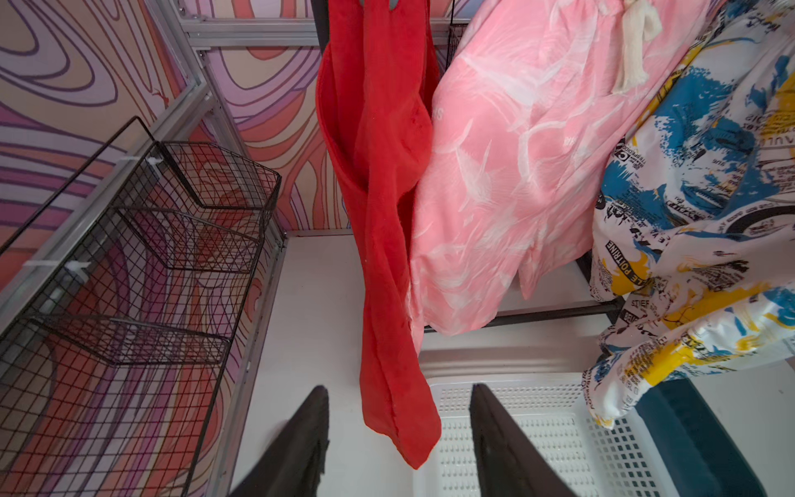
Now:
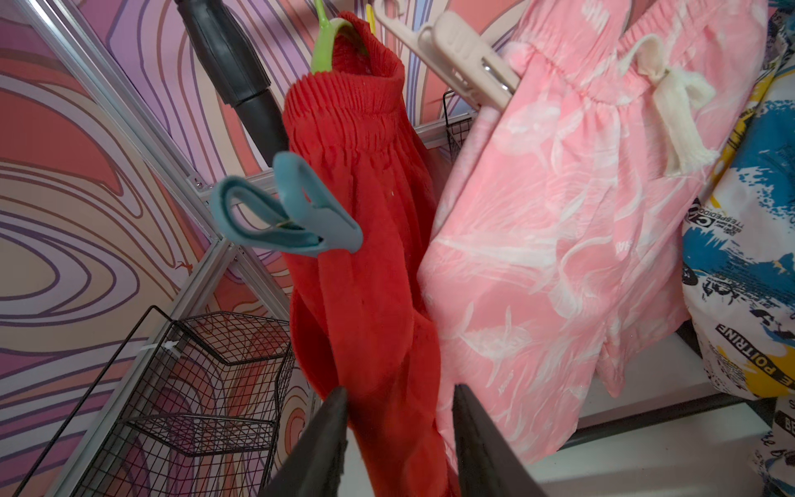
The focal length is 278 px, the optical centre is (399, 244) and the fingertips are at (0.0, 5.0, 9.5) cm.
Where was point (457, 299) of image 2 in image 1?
[462, 114]
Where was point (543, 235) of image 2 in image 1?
[531, 73]
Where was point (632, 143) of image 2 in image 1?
[599, 50]
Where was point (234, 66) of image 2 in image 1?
out of view
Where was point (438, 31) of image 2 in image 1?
out of view
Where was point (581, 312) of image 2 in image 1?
[527, 195]
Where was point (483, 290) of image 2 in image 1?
[481, 111]
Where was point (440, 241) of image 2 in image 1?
[462, 57]
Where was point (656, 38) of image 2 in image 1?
out of view
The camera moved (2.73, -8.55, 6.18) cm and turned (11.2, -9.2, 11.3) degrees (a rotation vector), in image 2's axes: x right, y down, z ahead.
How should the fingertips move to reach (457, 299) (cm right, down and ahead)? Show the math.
Match in image 1: (462, 114)
Lens distortion: small, but non-square pixels can throw off triangulation
Depth ≈ 14.0 cm
Right of the camera ≈ 2.9 cm
Down from the camera ≈ 2.6 cm
Offset = (right, down, depth) - fingertips = (2.9, 2.6, 14.0) - (0.0, 5.0, 9.5) = (2.9, -2.4, 4.5) cm
Would the fingertips close on that exact spot? no
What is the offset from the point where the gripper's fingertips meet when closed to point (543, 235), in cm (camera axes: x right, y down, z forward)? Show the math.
Match in image 1: (531, 73)
Lens distortion: small, but non-square pixels can throw off triangulation
Depth ≈ 14.9 cm
Right of the camera = (x - centre x) × depth / focal length = (543 - 399) × 14.9 / 278 = 7.7 cm
Down from the camera = (y - centre y) × depth / focal length = (235 - 244) × 14.9 / 278 = -0.5 cm
Offset = (right, down, depth) - fingertips = (7.7, -0.5, 14.9) - (0.0, 5.0, 9.5) = (7.7, -5.5, 5.4) cm
Would the fingertips close on that exact spot? no
